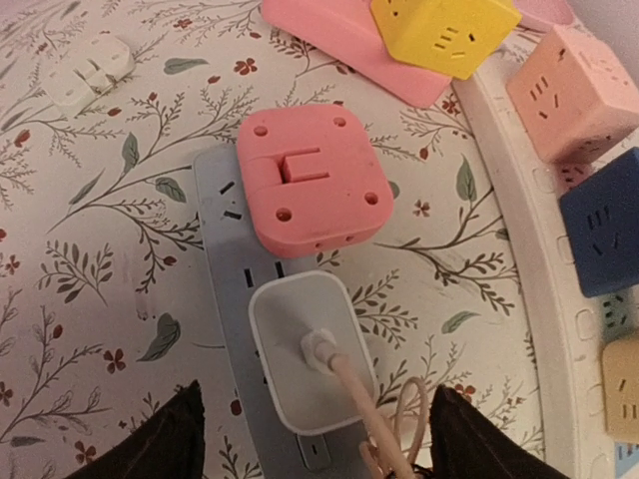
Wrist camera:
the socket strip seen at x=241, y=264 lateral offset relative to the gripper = left: 3 centimeters
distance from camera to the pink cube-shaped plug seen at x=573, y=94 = 13 centimeters
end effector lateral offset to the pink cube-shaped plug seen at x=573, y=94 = right: 13 centimeters
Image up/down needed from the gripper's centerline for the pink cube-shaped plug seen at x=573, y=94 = up
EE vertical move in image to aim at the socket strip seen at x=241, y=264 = up
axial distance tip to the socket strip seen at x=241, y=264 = 5 centimeters
